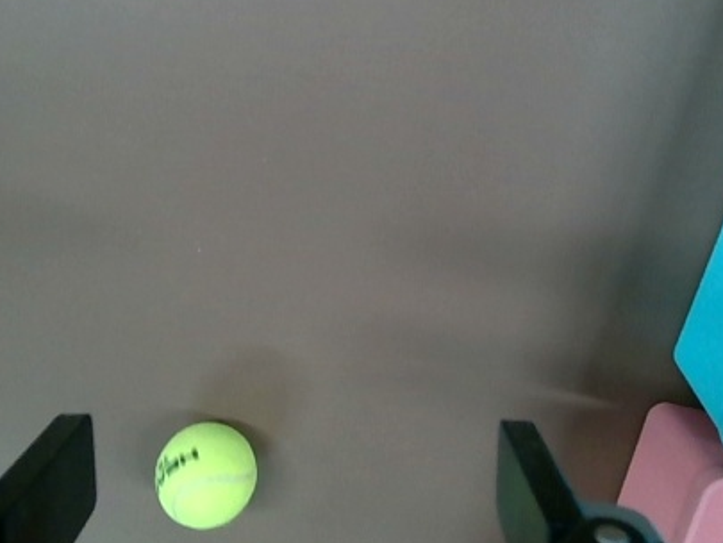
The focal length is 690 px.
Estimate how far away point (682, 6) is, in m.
0.415
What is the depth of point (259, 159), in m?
0.446
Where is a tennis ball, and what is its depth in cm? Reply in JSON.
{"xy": [206, 467], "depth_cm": 42.7}
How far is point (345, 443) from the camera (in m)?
0.482
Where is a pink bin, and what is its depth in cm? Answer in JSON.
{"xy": [682, 465], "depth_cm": 39.5}
